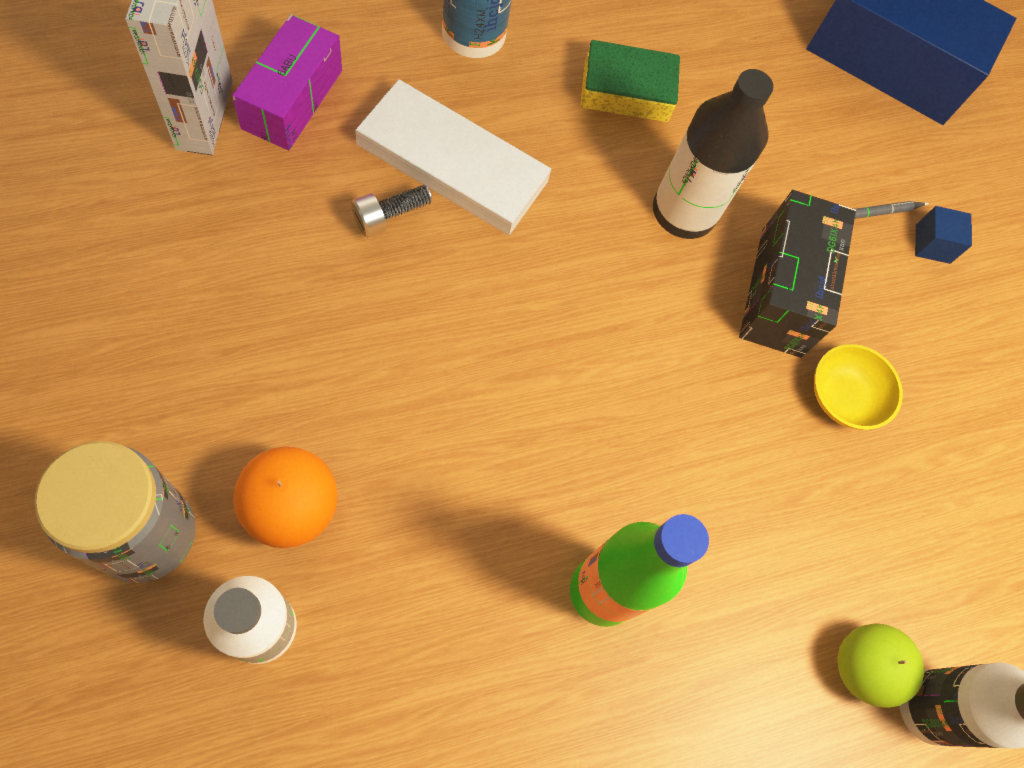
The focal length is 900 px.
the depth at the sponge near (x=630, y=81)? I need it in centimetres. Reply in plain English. It's about 91.7 centimetres away.
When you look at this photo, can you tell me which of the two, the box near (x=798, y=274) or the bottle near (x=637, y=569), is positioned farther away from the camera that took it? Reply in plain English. My answer is the box.
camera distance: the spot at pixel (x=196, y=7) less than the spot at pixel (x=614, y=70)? Yes.
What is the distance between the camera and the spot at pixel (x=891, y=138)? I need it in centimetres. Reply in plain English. It's about 97.6 centimetres away.
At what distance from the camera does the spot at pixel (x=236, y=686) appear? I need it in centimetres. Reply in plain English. Estimated at 70.4 centimetres.
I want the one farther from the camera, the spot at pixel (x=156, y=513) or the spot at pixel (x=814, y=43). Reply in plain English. The spot at pixel (x=814, y=43) is farther.
